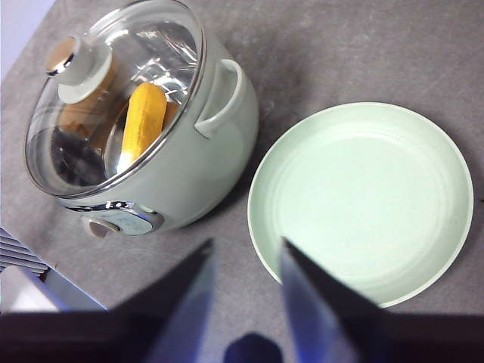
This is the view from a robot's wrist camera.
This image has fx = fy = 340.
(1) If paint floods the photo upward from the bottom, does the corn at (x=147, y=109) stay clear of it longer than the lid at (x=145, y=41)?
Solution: No
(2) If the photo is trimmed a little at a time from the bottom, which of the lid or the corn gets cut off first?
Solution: The corn
